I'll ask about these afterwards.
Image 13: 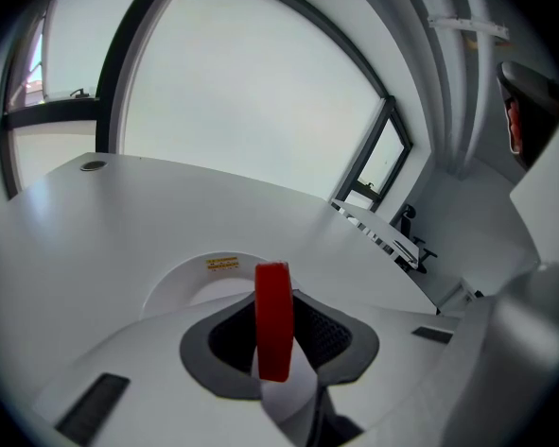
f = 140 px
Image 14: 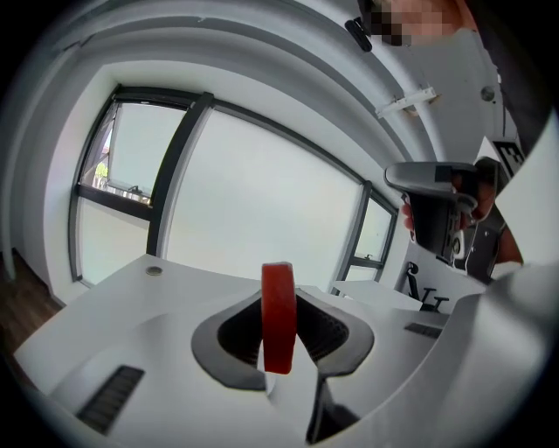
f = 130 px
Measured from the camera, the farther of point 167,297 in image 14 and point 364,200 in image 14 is point 364,200 in image 14.
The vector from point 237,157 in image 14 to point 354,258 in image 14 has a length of 1422 mm.
